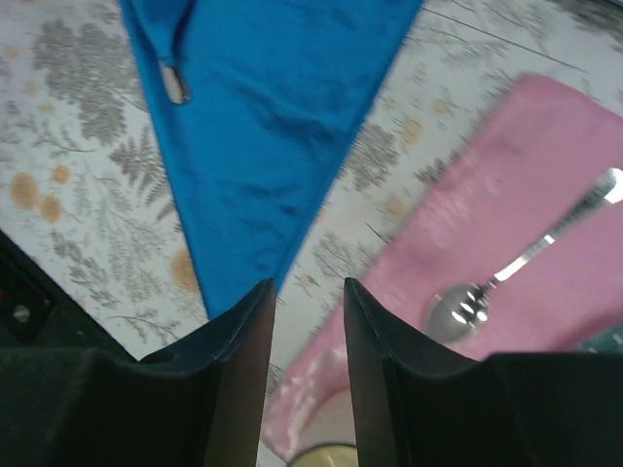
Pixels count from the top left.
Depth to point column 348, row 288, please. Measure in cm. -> I'd say 13.2 centimeters.
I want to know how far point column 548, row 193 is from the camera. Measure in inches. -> It's 10.1 inches away.
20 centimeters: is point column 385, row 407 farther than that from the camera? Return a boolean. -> false
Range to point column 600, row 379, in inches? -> It's 1.3 inches away.
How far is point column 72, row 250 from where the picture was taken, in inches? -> It's roughly 15.3 inches from the lens.
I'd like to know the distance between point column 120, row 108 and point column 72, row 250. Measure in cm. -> About 15.3 centimeters.
